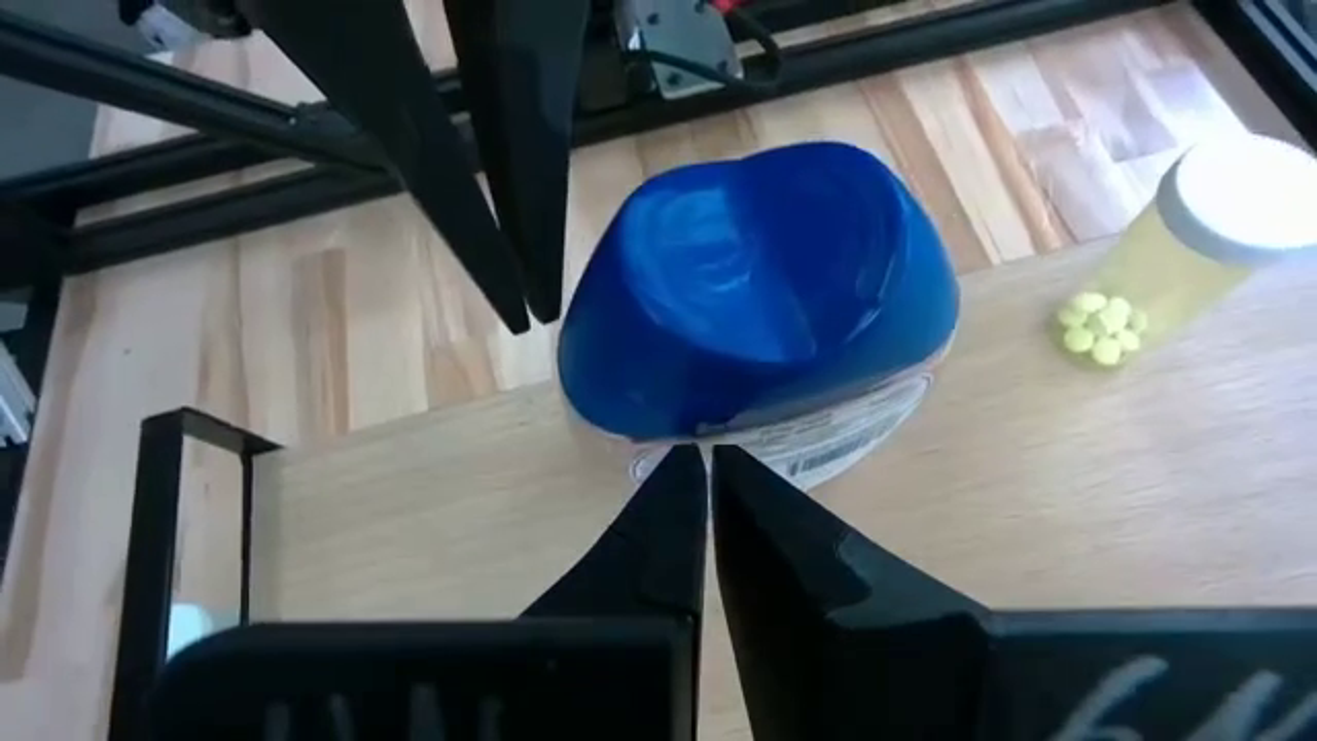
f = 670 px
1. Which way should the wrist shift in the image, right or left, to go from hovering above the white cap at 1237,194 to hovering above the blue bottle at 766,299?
Left.
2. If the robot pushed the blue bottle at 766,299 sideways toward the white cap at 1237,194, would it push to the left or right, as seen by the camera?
Right.
